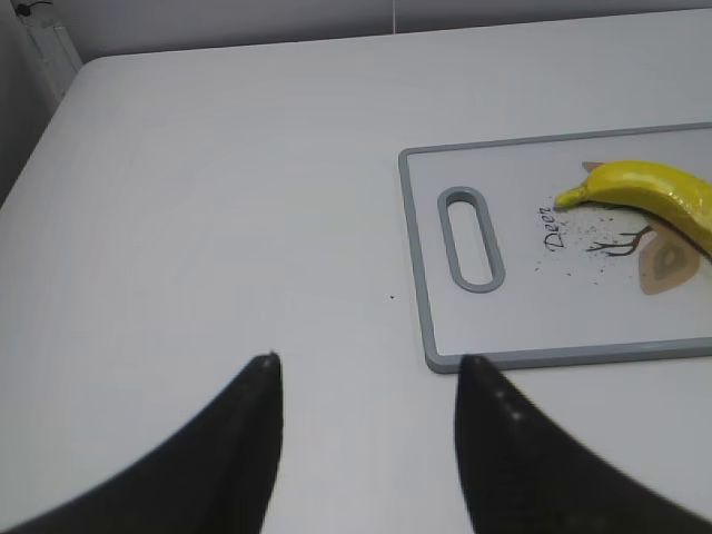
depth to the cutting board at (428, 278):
16.4 inches
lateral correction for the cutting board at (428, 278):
right
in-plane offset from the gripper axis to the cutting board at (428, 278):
right 1.9 inches; down 3.7 inches
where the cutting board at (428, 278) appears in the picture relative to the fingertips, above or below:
above
